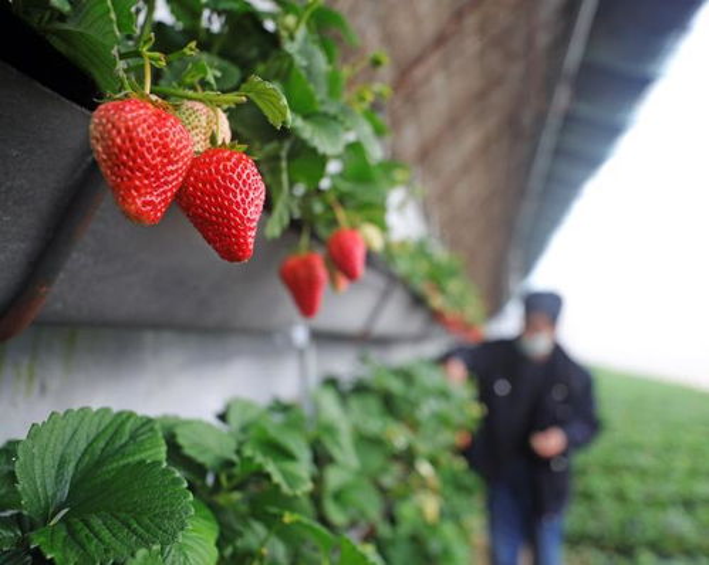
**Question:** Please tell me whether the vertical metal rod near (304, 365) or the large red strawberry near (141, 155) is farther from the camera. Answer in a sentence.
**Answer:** It's the vertical metal rod.

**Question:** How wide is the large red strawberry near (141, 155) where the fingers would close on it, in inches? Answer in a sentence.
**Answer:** My estimate is 1.5in.

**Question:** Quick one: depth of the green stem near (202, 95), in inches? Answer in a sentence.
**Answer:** It's about 15.9in away.

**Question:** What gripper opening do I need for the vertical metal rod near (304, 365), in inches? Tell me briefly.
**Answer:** 0.6in wide.

